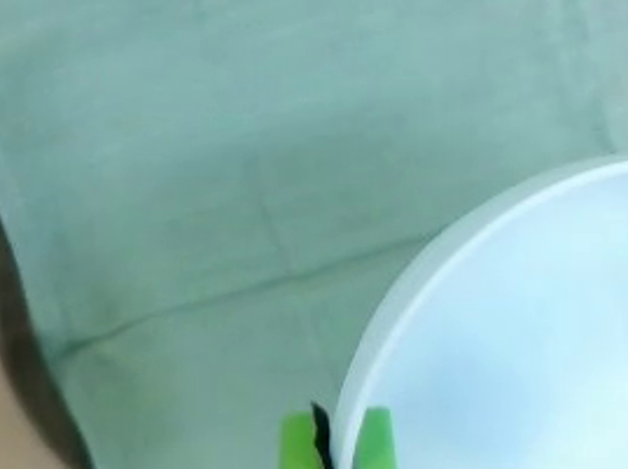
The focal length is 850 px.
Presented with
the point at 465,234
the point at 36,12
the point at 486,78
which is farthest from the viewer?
the point at 486,78

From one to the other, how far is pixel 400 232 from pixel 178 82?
0.280 feet

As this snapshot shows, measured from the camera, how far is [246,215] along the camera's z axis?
0.881 feet

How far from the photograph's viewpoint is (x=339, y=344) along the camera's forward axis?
28.0 cm

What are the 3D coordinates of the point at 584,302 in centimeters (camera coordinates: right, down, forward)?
(5.4, 1.4, 16.3)

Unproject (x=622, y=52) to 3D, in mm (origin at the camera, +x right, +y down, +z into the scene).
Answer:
(105, -60, 270)

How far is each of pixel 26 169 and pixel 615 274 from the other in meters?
0.175

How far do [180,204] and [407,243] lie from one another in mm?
74

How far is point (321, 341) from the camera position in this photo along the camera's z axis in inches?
11.01

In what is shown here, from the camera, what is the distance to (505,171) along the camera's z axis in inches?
10.76

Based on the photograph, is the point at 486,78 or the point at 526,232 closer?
the point at 526,232

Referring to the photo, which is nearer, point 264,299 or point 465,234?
point 465,234

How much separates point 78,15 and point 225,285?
0.320 ft

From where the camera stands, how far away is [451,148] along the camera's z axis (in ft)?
0.886

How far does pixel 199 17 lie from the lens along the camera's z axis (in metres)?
0.254

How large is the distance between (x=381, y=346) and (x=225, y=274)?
133mm

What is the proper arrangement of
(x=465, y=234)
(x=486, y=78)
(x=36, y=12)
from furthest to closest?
1. (x=486, y=78)
2. (x=36, y=12)
3. (x=465, y=234)

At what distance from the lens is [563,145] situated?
27.4cm

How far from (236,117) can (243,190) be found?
0.023 meters

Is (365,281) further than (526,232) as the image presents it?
Yes

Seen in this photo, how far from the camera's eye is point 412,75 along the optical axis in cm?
26.4

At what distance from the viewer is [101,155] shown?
0.848 feet

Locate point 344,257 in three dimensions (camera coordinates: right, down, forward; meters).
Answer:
(0.010, 0.008, 0.274)
